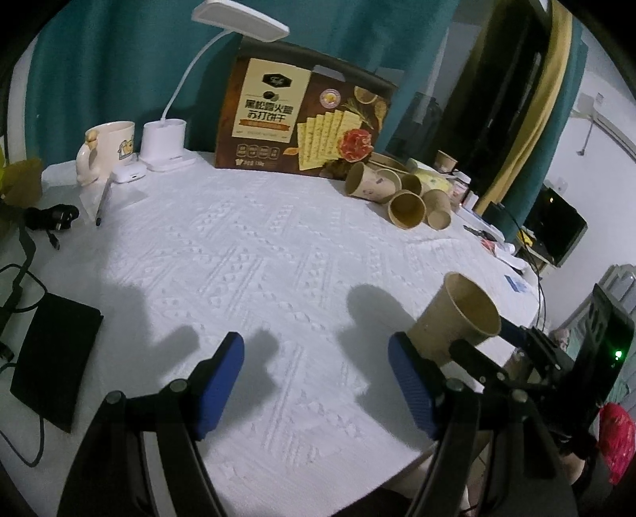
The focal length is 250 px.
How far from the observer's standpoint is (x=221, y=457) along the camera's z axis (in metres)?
0.114

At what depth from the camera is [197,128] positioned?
42.1 cm

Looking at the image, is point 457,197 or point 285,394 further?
point 457,197

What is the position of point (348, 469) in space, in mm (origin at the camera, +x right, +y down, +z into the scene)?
(24, 140, 131)

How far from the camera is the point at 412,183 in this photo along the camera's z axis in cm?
52.4

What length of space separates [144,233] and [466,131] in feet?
4.652

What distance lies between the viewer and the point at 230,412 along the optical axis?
0.458 ft

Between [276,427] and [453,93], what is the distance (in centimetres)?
157.3

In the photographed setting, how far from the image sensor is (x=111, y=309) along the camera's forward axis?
0.500ft

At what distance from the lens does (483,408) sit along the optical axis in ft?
0.203

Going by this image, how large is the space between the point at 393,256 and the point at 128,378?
35.2cm

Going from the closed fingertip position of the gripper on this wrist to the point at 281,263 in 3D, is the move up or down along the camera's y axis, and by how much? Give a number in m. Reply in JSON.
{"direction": "up", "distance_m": 0.044}

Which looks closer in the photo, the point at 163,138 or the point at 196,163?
the point at 163,138

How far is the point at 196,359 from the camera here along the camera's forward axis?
15.8cm

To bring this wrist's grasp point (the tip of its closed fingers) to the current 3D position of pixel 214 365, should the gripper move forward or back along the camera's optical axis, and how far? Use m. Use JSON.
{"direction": "back", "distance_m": 0.045}

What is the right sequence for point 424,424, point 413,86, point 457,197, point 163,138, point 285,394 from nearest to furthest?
point 424,424, point 285,394, point 163,138, point 413,86, point 457,197

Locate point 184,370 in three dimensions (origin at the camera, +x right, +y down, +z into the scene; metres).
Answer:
(-0.094, 0.071, 0.148)

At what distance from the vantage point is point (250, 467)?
11.5 cm

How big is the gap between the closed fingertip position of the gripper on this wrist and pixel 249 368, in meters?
0.072

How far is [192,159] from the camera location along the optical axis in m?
0.375

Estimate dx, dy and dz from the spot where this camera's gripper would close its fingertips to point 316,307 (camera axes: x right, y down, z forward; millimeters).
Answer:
(2, -1, 105)

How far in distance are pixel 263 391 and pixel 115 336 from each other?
4.99 inches

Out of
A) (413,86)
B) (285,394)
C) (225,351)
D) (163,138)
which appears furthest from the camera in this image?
(413,86)

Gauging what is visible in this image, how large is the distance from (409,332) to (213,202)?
295mm

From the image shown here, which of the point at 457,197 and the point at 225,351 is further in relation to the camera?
the point at 457,197

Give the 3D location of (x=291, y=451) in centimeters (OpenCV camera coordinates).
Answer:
(-1.5, 12.1, 13.2)

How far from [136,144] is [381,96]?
512 millimetres
